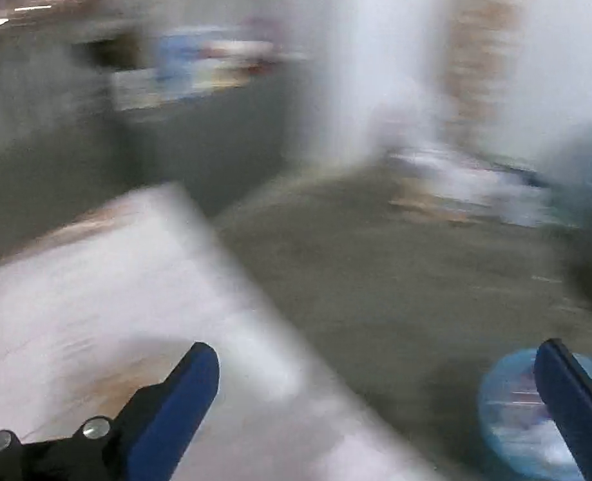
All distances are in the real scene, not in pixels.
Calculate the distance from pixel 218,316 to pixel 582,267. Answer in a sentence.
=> In the real scene, pixel 218,316 and pixel 582,267 are separated by 40.1 inches, point to point.
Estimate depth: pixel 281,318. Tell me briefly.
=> Looking through the camera, pixel 281,318 is about 37.8 inches away.
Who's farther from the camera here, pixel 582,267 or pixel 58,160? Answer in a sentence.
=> Depth comparison of pixel 582,267 and pixel 58,160: the farther is pixel 58,160.
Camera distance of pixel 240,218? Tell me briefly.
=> Pixel 240,218 is at a depth of 49.8 inches.
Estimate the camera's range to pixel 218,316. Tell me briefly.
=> Along the camera's viewing axis, pixel 218,316 is 14.3 inches out.
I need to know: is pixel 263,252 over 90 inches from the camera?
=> No.
